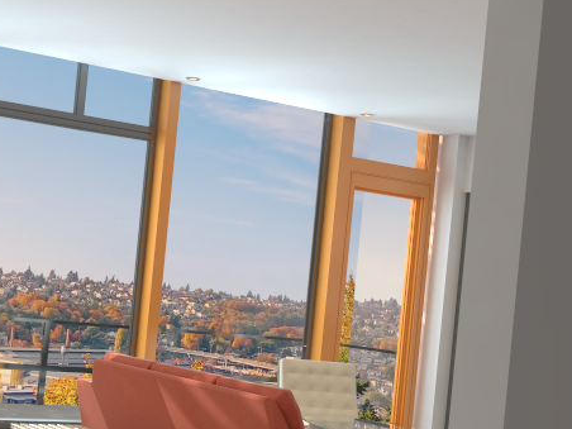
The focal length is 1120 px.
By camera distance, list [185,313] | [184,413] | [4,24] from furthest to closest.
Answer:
[185,313] → [4,24] → [184,413]

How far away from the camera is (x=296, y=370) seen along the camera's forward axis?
9278 millimetres

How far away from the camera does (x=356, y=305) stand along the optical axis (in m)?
11.3

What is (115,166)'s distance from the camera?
9.86 metres

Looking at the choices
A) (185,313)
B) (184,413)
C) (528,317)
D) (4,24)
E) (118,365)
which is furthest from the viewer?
(185,313)

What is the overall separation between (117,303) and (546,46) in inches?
272

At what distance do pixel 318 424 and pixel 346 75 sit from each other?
2.89 metres

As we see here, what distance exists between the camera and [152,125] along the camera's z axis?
10.0 metres

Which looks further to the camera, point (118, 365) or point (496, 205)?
point (118, 365)

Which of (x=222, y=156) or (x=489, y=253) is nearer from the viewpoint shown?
(x=489, y=253)

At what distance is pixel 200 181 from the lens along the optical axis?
10379mm

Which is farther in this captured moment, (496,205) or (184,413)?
(184,413)

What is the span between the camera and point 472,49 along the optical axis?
7.97 metres

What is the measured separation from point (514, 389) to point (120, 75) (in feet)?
23.2

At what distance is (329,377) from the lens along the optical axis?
9.40 m

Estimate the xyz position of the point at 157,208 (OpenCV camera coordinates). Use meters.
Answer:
(-1.14, -0.06, 9.91)

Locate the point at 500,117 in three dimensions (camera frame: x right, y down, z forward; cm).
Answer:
(64, -29, 351)

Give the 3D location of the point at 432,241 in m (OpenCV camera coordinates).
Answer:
(1.50, 0.28, 11.89)

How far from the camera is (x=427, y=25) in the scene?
24.3ft

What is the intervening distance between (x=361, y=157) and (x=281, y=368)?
2926mm

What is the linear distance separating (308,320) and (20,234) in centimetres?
314

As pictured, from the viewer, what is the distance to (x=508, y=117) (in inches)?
137

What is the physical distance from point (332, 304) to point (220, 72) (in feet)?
9.13
